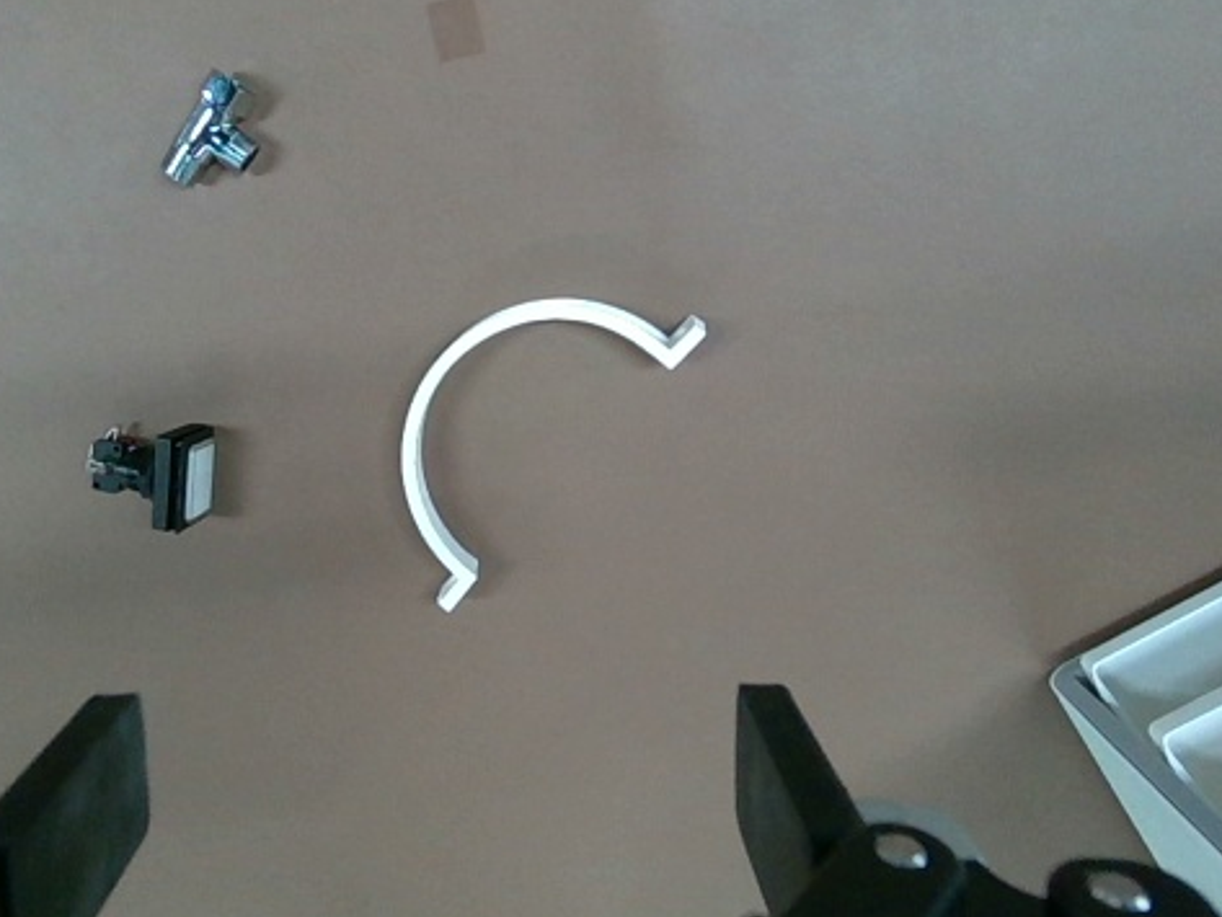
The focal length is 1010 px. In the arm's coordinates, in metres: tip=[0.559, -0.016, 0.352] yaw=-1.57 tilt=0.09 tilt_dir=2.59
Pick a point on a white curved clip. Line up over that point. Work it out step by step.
White curved clip: at (665, 347)
Where the gripper would land: (521, 339)
Gap right in the image ≈ 0.071 m
Gap up in the image ≈ 0.000 m
Image right, in the arm's axes = (cos(yaw), sin(yaw)) = (cos(-1.57), sin(-1.57)) = (0.001, -1.000)
Image up, in the arm's axes = (-sin(yaw), cos(yaw)) = (1.000, 0.001)
Move = gap right * image right + gap up * image up = 0.071 * (0.001, -1.000) + 0.000 * (1.000, 0.001) = (0.000, -0.071) m
Target = tip + move = (0.559, -0.016) + (0.000, -0.071) = (0.559, -0.087) m
Length of the move = sqrt(0.000^2 + (-0.071)^2) = 0.071 m
Already lined up (within 0.02 m)? 0.071 >= 0.02, so no
